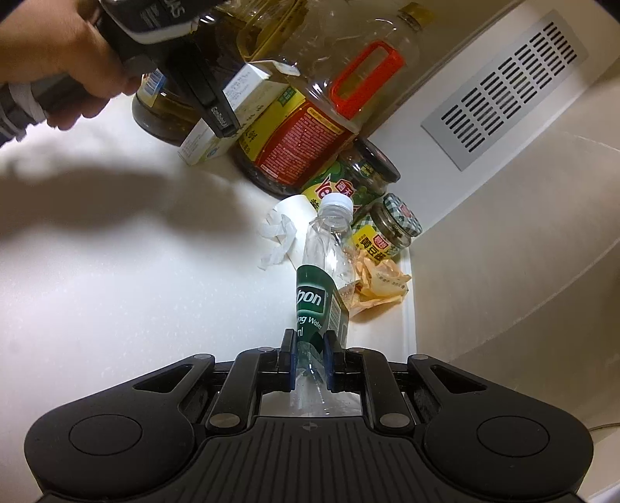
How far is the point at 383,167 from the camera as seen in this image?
27.3 centimetres

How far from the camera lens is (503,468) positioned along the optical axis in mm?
34

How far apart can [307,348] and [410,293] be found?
0.636 ft

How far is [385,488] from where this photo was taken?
1.39 inches

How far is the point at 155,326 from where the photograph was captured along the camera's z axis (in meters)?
0.152

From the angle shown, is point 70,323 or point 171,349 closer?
point 70,323

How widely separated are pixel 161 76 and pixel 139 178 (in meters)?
0.108

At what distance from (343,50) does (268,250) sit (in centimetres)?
22.2

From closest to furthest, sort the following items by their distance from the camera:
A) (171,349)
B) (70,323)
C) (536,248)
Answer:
(70,323) → (171,349) → (536,248)

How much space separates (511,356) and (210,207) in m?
0.286

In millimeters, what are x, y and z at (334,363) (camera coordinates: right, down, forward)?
(11, 34, 96)

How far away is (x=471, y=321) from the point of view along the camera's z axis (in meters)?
0.198

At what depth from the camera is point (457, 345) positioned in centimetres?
19.5

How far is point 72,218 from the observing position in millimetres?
147

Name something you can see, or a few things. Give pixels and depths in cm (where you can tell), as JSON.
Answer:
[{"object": "green label", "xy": [316, 298]}, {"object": "orange wrapper", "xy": [380, 286], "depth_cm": 26.5}]

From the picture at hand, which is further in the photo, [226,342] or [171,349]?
[226,342]

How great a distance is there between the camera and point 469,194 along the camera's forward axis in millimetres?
327

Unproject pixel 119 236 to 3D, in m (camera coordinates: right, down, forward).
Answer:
(-0.126, -0.020, 0.169)
